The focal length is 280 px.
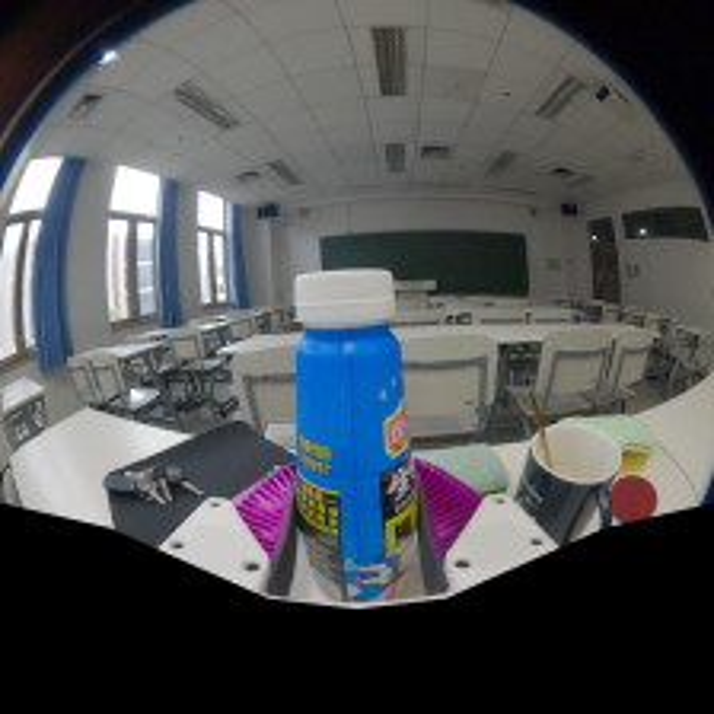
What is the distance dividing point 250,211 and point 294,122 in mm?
3302

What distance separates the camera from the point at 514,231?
561.1 centimetres

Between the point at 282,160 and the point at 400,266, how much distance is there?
11.424 ft

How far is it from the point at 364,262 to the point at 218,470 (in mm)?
6107

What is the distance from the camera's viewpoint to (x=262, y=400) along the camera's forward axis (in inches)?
34.41

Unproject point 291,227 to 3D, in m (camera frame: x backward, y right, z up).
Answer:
(-5.892, -1.528, 2.979)

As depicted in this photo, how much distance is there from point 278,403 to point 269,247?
5.345 meters

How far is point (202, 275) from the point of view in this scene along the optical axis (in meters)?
4.140

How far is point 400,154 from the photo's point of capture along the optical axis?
353.3cm

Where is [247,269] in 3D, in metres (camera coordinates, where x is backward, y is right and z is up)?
(-5.523, -2.392, 1.879)

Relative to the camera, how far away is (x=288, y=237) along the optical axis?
594.4cm

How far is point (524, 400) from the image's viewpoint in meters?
1.288

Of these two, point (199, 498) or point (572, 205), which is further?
point (572, 205)

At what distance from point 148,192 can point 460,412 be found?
4.432m

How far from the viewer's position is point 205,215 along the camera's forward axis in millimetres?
3946

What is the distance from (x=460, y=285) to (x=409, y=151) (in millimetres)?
3363

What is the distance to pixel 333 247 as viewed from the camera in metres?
5.935

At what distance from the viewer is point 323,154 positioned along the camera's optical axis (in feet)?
10.983

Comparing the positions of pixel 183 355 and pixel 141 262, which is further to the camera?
pixel 141 262

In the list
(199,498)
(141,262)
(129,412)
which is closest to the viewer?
(199,498)

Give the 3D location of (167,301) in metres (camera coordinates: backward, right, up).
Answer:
(-3.073, -2.566, 0.740)

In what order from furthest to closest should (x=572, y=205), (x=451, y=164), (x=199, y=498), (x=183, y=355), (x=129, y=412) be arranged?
(x=572, y=205)
(x=451, y=164)
(x=183, y=355)
(x=129, y=412)
(x=199, y=498)

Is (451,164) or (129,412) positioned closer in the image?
(129,412)
